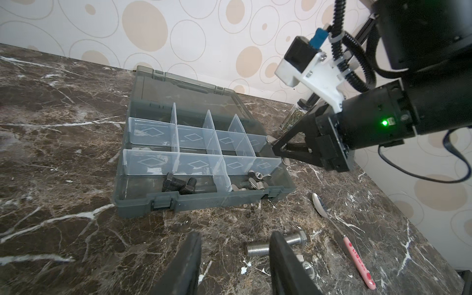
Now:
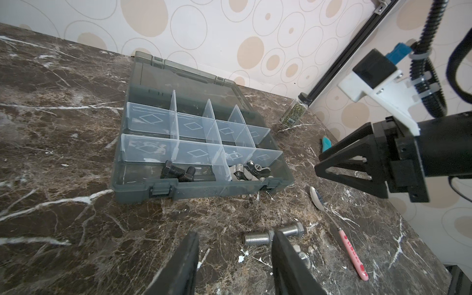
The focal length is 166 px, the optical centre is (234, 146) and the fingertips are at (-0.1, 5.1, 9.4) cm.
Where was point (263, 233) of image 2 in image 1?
[265, 243]
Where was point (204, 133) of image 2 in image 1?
[204, 143]
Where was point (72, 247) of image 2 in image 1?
[75, 263]
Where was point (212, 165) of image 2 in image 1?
[212, 175]
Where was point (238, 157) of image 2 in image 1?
[239, 166]
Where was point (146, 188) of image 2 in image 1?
[147, 202]
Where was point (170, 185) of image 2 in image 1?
[171, 198]
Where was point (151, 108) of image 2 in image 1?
[152, 121]
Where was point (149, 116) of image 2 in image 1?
[150, 129]
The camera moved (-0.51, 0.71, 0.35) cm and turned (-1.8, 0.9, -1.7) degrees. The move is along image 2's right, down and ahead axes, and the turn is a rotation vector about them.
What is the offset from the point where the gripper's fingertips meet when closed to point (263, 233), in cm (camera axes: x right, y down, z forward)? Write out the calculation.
Match in image 1: (265, 243)
Lens distortion: small
Corrected for the turn = (265, 243) rotated by (1.8, -0.9, 1.7) degrees = (259, 237)
Disparity in x = 259 - 263 = -4 px, too small to triangulate
Depth: about 26.6 cm
Right of the camera: about 4.6 cm
Down from the camera: about 13.0 cm
From the fingertips = (right, down, depth) - fingertips = (4.6, 13.0, 26.6) - (-0.1, 5.1, 9.4) = (4.7, 7.9, 17.2) cm
Is that point where the fingertips would close? no
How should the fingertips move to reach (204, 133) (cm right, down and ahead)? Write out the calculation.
Match in image 1: (204, 143)
Lens distortion: small
Corrected for the turn = (204, 143) rotated by (1.8, -0.9, 1.7) degrees = (201, 137)
Disparity in y = 137 - 133 = 4 px, too small to triangulate
Depth: about 34.1 cm
Right of the camera = (x - centre x) * depth / focal length = (204 - 234) * 34.1 / 166 = -6.2 cm
Down from the camera = (y - centre y) * depth / focal length = (133 - 146) * 34.1 / 166 = -2.7 cm
From the fingertips = (right, down, depth) - fingertips = (-6.2, -2.7, 34.1) - (-0.1, 5.1, 9.4) = (-6.1, -7.8, 24.7) cm
Is that point where the fingertips would close? no
